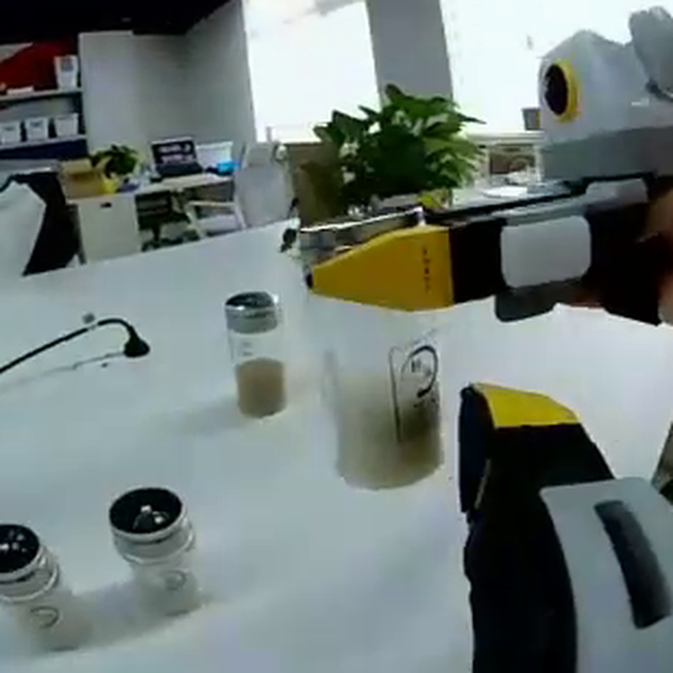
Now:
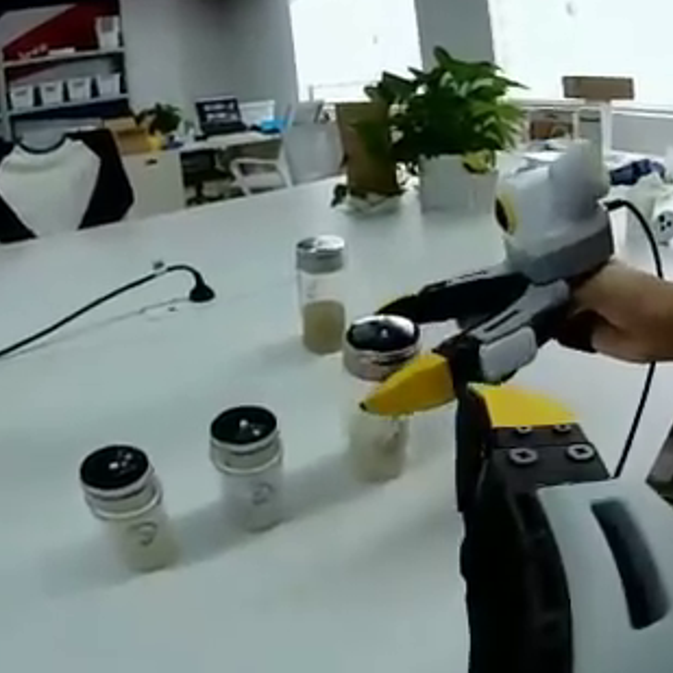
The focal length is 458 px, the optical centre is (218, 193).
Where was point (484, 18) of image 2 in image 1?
[442, 54]
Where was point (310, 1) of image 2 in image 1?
[267, 40]
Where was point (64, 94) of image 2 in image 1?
[21, 134]
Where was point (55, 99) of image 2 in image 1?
[13, 138]
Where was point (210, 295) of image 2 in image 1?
[144, 350]
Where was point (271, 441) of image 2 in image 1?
[176, 528]
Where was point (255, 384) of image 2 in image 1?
[184, 450]
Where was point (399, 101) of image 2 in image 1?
[350, 141]
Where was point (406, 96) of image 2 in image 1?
[357, 136]
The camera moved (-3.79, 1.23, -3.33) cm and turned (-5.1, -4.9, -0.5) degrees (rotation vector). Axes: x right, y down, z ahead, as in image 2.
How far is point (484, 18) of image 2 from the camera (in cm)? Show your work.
Same point in image 1: (442, 54)
Lens distortion: too large to triangulate
Estimated depth ~ 225.4 cm
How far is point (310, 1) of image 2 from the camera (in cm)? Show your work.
Same point in image 1: (267, 40)
Lens distortion: too large to triangulate
Estimated depth ~ 398.6 cm
